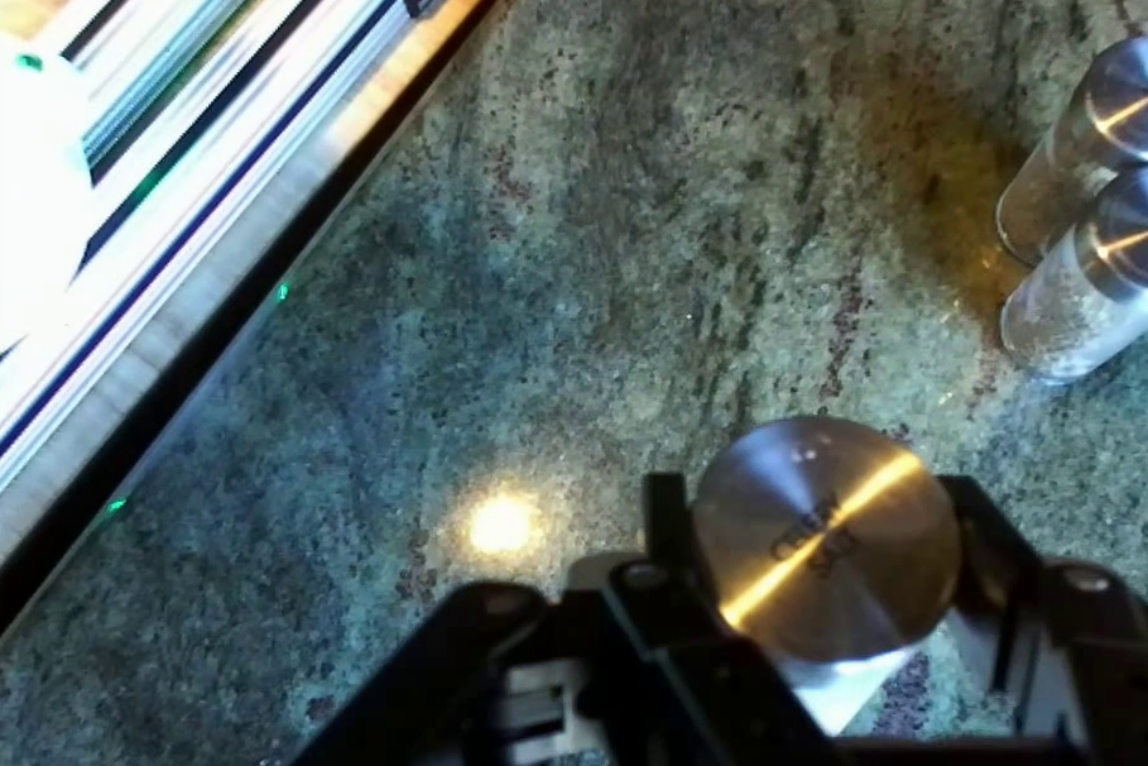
- Camera distance of the metal lid seen at (x=827, y=531)? A rough figure will do.
- It's 14 centimeters away.
- Would the metal lid seen at (x=827, y=531) go between two walls 3 centimeters apart? Answer yes or no.
- no
